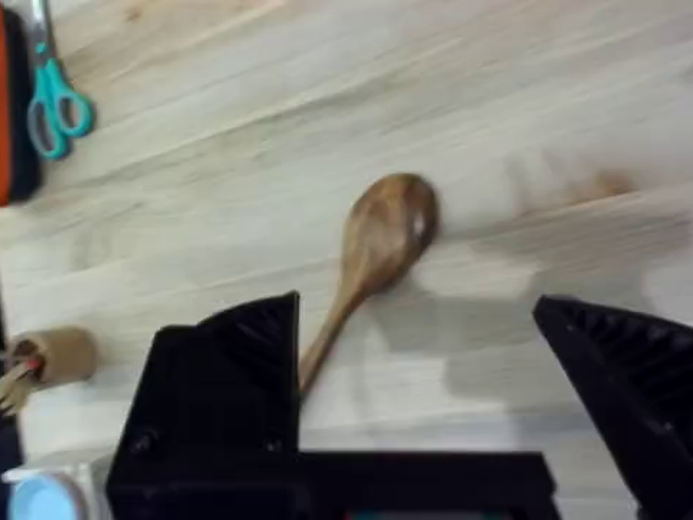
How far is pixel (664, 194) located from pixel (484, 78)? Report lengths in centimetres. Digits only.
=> 14.8
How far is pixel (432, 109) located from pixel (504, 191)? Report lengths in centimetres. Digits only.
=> 8.6
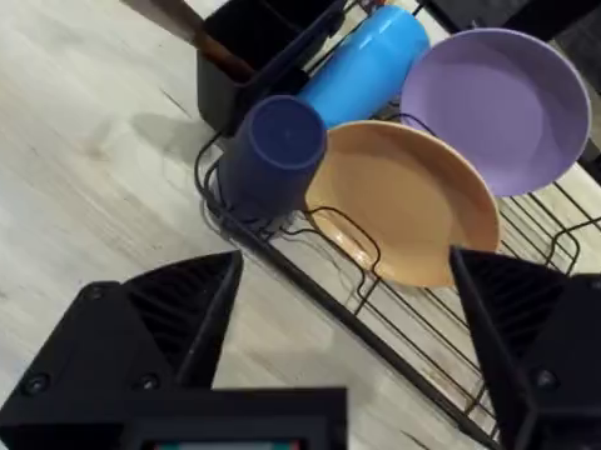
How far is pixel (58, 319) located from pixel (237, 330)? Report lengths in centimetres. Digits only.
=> 13.9
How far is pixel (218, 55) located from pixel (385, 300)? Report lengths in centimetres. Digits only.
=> 27.8
